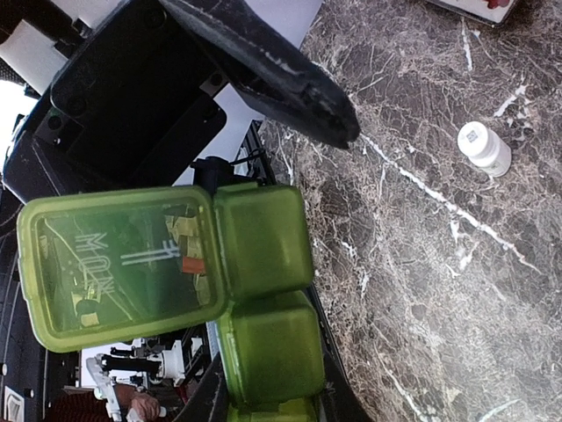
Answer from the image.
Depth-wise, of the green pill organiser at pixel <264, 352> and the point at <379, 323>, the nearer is the green pill organiser at pixel <264, 352>.
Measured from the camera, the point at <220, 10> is 6.4 cm away.
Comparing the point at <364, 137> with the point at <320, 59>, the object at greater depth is the point at <320, 59>.
